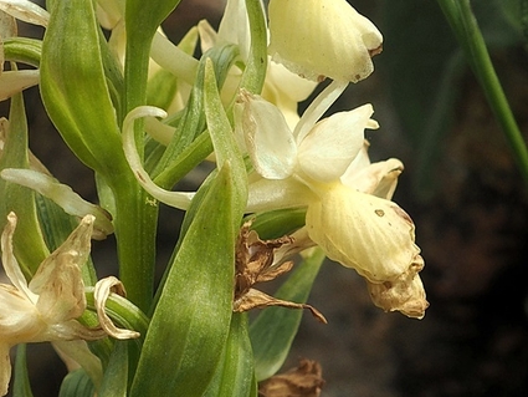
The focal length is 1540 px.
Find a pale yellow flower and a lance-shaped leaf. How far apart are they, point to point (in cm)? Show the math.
Pale yellow flower: at (337, 192), depth ≈ 11.6 cm
Lance-shaped leaf: at (184, 326), depth ≈ 11.1 cm
Offset across the image ≈ 1.5 cm
Depth offset = 11.6 − 11.1 = 0.5 cm
Straight-line distance = √(offset across the image² + depth offset²) = √(1.5² + 0.5²) = 1.6 cm
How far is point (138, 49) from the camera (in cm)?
12.1
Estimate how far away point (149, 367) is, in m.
0.113
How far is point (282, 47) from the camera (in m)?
0.115
